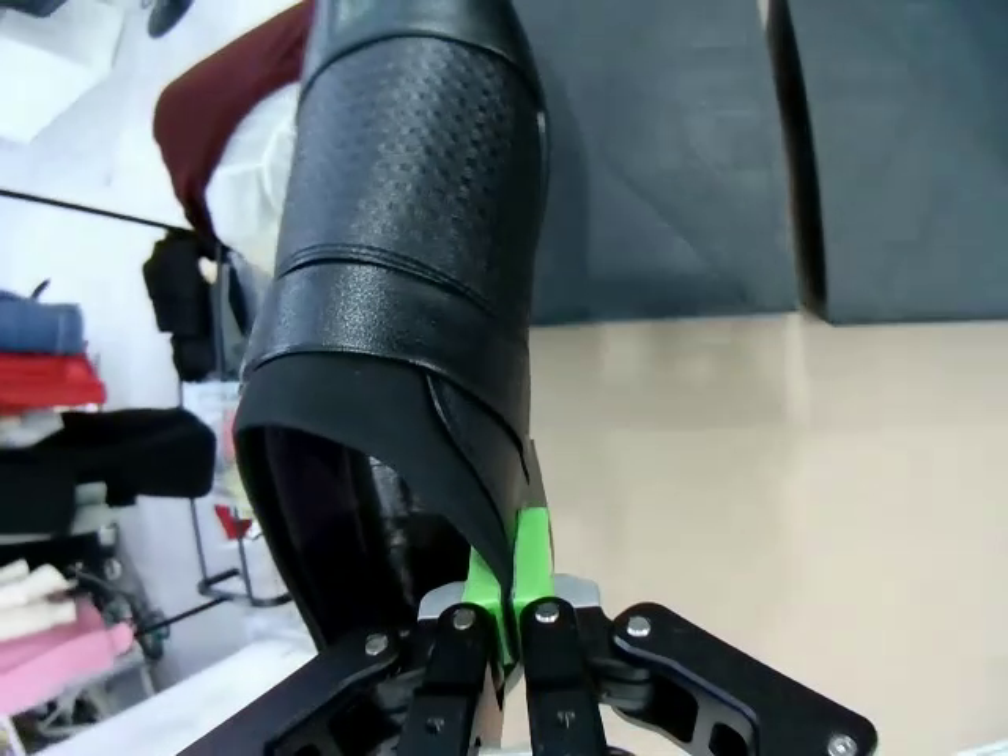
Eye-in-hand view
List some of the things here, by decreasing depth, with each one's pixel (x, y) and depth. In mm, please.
metal rack: [208, 585], 1519 mm
black cloth: [178, 293], 1394 mm
black cloth: [156, 452], 1100 mm
blue folded jeans: [27, 325], 770 mm
red folded cloth: [27, 381], 768 mm
maroon cloth: [199, 112], 686 mm
dark gray box: [668, 197], 278 mm
dark gray box: [907, 100], 220 mm

